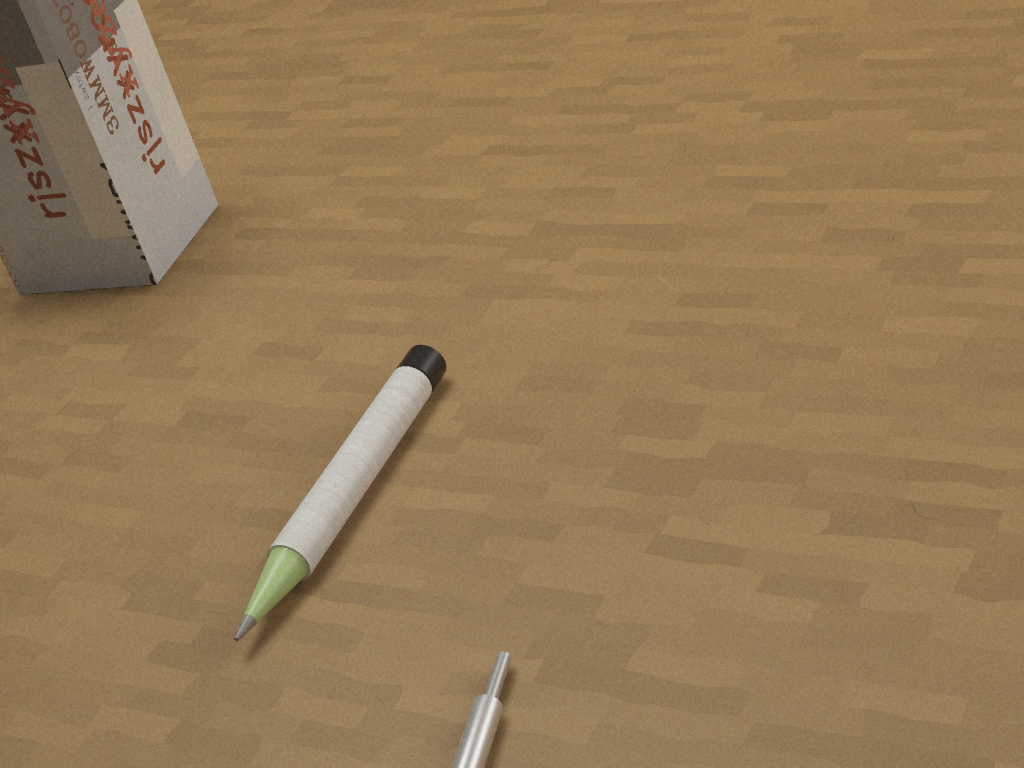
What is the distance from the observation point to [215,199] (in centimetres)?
72.3

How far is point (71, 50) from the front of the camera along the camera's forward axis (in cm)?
62.9

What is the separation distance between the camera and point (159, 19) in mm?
952

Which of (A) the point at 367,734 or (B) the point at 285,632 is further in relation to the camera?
(B) the point at 285,632

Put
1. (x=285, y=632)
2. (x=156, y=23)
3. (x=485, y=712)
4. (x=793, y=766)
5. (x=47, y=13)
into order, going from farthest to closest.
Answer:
(x=156, y=23), (x=47, y=13), (x=285, y=632), (x=485, y=712), (x=793, y=766)

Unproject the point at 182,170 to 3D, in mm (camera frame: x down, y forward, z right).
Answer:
(-90, 699, -139)

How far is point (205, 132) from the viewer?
0.798 meters

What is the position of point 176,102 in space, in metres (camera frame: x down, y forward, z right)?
(-0.118, 0.697, -0.141)

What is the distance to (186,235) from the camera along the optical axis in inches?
27.54

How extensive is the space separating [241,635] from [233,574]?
4.0 centimetres

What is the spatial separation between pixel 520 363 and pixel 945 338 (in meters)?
0.140

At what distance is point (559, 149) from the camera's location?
2.256ft

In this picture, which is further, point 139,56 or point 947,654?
point 139,56

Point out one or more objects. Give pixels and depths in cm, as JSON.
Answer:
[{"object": "plug", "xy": [483, 719], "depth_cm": 41.9}]

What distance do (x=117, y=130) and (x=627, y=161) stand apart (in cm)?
20.3

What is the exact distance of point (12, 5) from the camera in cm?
61.3

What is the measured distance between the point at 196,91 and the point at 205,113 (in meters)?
0.033

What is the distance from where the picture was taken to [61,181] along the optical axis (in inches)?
25.89
